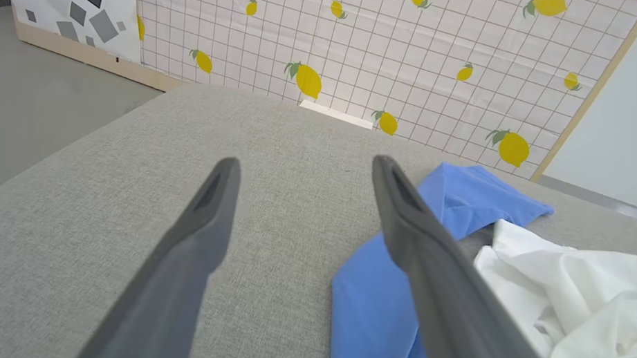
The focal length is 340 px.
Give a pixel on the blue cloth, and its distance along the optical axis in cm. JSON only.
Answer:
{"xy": [376, 294], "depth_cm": 21.7}

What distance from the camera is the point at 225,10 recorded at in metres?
0.884

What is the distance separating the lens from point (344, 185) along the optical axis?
1.100 feet

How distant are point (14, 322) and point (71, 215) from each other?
85 mm

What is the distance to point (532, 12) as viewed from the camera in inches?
29.27

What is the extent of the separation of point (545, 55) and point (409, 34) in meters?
0.315

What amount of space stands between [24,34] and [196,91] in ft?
3.905

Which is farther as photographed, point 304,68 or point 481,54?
point 304,68

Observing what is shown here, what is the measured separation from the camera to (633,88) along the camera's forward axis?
0.942m

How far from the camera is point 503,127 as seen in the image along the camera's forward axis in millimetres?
906

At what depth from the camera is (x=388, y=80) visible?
0.900 metres

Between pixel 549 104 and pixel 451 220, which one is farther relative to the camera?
pixel 549 104

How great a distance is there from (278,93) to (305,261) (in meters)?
0.804

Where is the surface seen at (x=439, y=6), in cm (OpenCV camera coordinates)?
(28.8, -41.0, 77.4)

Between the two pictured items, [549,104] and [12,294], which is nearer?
[12,294]

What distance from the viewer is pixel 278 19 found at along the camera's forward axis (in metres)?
0.867

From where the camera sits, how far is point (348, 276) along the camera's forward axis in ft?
0.772

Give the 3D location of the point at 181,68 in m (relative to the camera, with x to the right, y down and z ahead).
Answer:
(-0.440, -0.357, 1.021)
